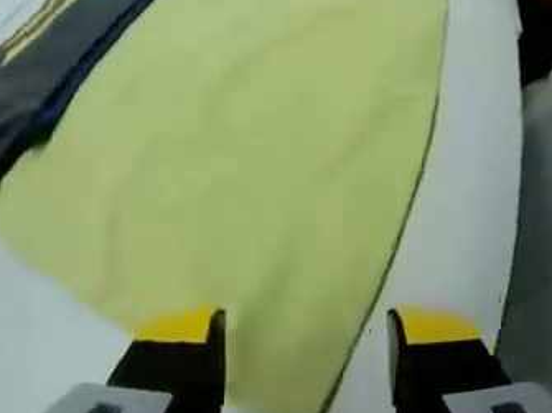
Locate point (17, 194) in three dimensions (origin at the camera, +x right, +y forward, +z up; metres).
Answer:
(-0.164, 0.177, 0.001)

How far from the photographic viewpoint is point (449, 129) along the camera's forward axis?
160 mm

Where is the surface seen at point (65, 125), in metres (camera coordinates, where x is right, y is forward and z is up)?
(-0.139, 0.194, 0.048)

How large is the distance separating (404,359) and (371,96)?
135 mm

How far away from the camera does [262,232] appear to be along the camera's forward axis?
0.491 ft

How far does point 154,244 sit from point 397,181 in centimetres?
11.5

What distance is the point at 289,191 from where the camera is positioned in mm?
156

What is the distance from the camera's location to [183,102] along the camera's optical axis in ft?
0.61

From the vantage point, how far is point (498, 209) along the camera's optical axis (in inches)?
5.53

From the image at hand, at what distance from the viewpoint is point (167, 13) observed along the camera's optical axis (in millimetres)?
230

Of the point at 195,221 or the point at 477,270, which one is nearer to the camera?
the point at 477,270

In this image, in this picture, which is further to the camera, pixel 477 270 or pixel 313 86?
pixel 313 86

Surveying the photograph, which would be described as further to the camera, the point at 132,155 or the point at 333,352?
the point at 132,155

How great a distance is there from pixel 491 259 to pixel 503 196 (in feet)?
0.11

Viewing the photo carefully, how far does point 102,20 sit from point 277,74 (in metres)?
0.18

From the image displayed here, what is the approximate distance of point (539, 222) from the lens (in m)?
0.14

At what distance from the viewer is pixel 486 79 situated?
0.17 meters

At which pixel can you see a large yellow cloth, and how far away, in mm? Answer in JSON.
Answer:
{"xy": [257, 106], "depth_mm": 178}
